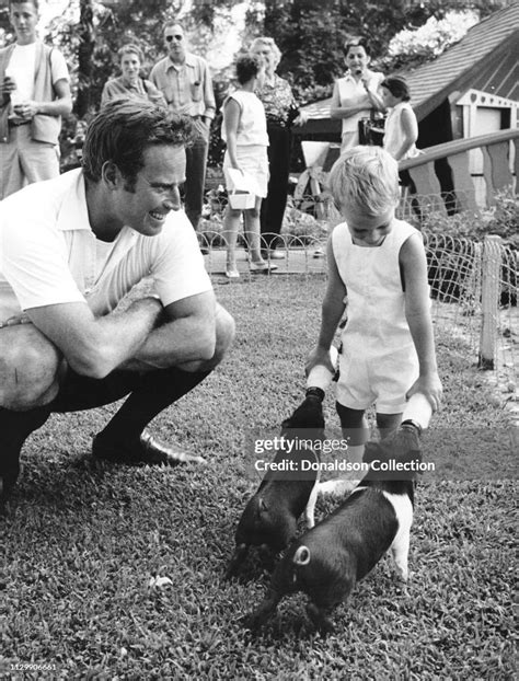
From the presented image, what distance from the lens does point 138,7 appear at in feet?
67.7

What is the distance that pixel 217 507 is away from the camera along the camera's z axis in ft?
9.34

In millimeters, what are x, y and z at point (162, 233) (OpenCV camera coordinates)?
(-349, -384, 2764)

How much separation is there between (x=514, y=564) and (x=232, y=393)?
6.25 feet

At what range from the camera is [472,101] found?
1544cm

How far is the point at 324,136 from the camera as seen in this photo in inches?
749

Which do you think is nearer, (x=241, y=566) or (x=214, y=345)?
(x=241, y=566)

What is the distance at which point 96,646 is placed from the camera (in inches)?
80.4

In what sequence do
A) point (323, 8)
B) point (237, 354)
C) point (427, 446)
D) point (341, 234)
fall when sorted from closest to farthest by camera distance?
point (341, 234)
point (427, 446)
point (237, 354)
point (323, 8)

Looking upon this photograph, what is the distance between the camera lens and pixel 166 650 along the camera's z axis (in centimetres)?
204

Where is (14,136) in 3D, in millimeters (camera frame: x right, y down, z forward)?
(-1913, -1596, 6004)

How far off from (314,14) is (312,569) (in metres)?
22.5

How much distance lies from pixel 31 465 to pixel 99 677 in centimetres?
140

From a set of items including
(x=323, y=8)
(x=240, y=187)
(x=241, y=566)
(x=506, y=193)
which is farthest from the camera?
(x=323, y=8)

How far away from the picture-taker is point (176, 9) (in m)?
20.7

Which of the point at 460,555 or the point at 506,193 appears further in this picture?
the point at 506,193

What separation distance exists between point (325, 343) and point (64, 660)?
4.68ft

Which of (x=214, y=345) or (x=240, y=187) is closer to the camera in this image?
(x=214, y=345)

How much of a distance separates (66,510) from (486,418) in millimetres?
2019

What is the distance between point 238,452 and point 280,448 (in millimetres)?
854

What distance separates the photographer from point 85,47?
778 inches

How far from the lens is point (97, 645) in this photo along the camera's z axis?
80.6 inches

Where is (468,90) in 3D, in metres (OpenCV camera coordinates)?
(4.21, -5.05, 15.51)
